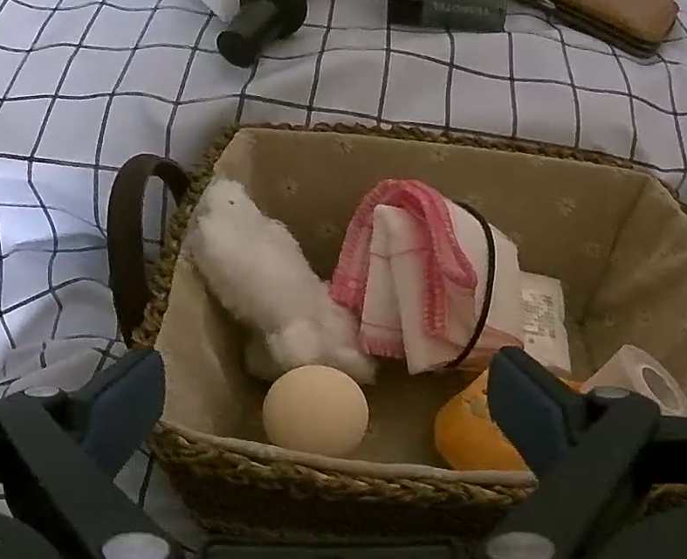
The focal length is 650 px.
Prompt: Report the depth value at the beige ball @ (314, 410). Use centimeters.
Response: About 23 cm

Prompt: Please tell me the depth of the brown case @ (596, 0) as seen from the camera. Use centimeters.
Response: About 36 cm

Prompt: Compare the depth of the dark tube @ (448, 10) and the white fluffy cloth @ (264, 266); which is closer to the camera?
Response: The white fluffy cloth

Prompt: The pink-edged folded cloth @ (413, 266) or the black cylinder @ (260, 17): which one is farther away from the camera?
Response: The black cylinder

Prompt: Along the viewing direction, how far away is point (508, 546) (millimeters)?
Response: About 63 mm

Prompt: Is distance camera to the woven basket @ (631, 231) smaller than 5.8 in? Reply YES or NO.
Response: NO

